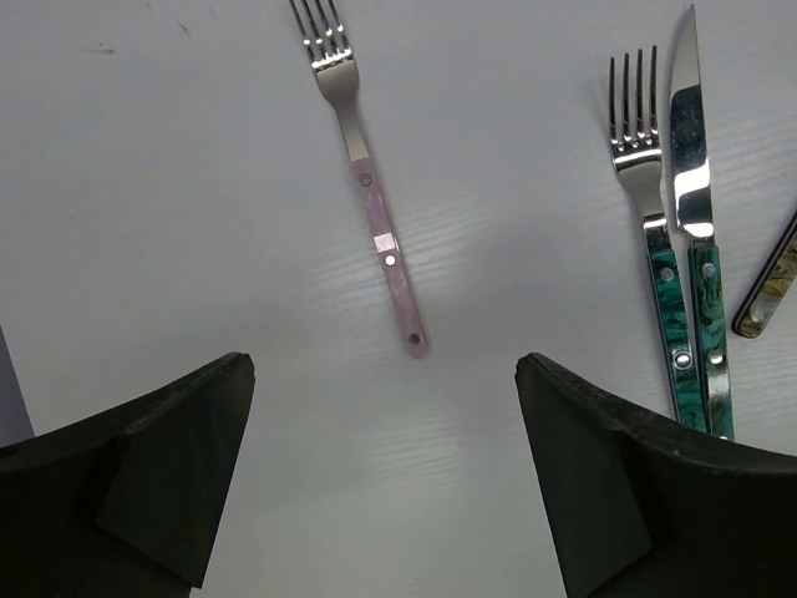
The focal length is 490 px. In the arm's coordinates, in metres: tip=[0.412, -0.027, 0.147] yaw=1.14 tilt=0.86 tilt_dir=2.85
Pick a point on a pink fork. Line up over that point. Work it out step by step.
Pink fork: at (380, 238)
Where the gripper would land: (429, 325)
Gap right in the image: about -0.027 m
Gap up in the image: about 0.049 m
Image right, in the arm's axes = (cos(yaw), sin(yaw)) = (cos(1.14), sin(1.14)) = (0.418, 0.909)
Image up, in the arm's axes = (-sin(yaw), cos(yaw)) = (-0.909, 0.418)
Move = gap right * image right + gap up * image up = -0.027 * (0.418, 0.909) + 0.049 * (-0.909, 0.418) = (-0.056, -0.004) m
Goal = tip + move = (0.412, -0.027) + (-0.056, -0.004) = (0.356, -0.031) m
Length of the move = sqrt((-0.056)^2 + (-0.004)^2) = 0.056 m
Lined up already (within 0.02 m)? 0.056 >= 0.02, so no
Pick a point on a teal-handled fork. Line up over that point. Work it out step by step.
Teal-handled fork: at (654, 238)
Where the gripper would land: (429, 325)
Gap right in the image: about 0.118 m
Gap up in the image: about 0.045 m
Image right, in the arm's axes = (cos(yaw), sin(yaw)) = (cos(1.14), sin(1.14)) = (0.418, 0.909)
Image up, in the arm's axes = (-sin(yaw), cos(yaw)) = (-0.909, 0.418)
Move = gap right * image right + gap up * image up = 0.118 * (0.418, 0.909) + 0.045 * (-0.909, 0.418) = (0.008, 0.126) m
Goal = tip + move = (0.412, -0.027) + (0.008, 0.126) = (0.420, 0.099) m
Length of the move = sqrt(0.008^2 + 0.126^2) = 0.126 m
Lined up already (within 0.02 m)? 0.126 >= 0.02, so no
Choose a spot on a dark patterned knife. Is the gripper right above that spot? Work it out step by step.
Dark patterned knife: at (766, 293)
Where the gripper would land: (429, 325)
Gap right in the image: about 0.173 m
Gap up in the image: about 0.017 m
Image right, in the arm's axes = (cos(yaw), sin(yaw)) = (cos(1.14), sin(1.14)) = (0.418, 0.909)
Image up, in the arm's axes = (-sin(yaw), cos(yaw)) = (-0.909, 0.418)
Move = gap right * image right + gap up * image up = 0.173 * (0.418, 0.909) + 0.017 * (-0.909, 0.418) = (0.057, 0.164) m
Goal = tip + move = (0.412, -0.027) + (0.057, 0.164) = (0.469, 0.137) m
Length of the move = sqrt(0.057^2 + 0.164^2) = 0.174 m
Lined up (within 0.02 m)? 0.174 >= 0.02, so no
